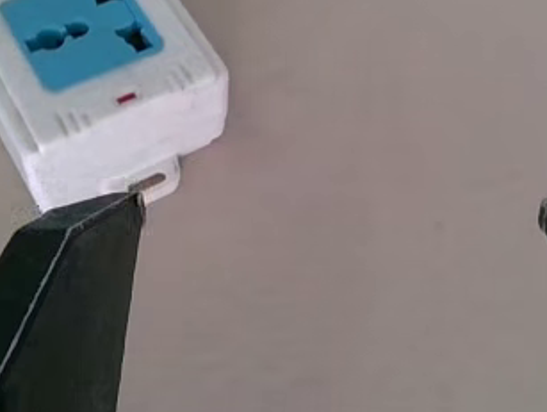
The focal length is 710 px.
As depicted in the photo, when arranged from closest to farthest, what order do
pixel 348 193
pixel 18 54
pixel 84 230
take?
1. pixel 84 230
2. pixel 18 54
3. pixel 348 193

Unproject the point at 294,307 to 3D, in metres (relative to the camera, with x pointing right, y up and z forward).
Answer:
(0.006, -0.029, 0.203)

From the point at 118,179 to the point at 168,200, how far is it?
0.074 ft

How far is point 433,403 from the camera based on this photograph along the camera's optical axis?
194mm

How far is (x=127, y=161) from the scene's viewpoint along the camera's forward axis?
19.1 centimetres

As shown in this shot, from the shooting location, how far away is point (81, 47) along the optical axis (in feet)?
0.600

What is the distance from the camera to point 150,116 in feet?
0.597

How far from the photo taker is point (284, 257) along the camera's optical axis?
210 mm

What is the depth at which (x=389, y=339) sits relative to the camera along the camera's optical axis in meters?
0.202

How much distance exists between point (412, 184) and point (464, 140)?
2.9cm

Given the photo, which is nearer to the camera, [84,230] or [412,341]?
[84,230]

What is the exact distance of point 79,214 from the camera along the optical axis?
0.281 ft

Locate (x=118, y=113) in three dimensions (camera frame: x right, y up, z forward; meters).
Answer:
(-0.039, 0.023, 0.175)

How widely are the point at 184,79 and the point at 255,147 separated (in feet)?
0.161

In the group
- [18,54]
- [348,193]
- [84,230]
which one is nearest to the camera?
[84,230]

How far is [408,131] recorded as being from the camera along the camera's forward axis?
23.9 centimetres

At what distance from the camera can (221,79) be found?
0.188 metres

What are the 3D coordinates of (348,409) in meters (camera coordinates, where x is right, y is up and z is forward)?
(0.020, -0.054, 0.191)

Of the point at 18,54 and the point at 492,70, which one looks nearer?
the point at 18,54

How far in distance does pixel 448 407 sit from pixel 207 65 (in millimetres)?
113

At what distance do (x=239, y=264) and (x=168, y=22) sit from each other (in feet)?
0.236
